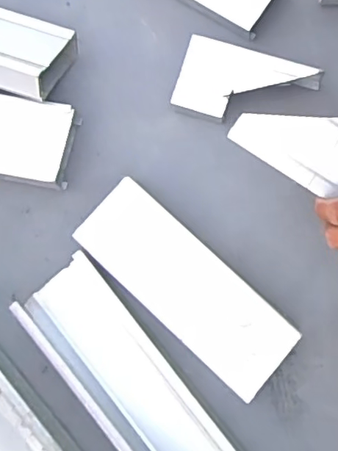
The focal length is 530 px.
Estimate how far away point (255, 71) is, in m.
0.512
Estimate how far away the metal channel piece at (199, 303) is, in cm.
48.3
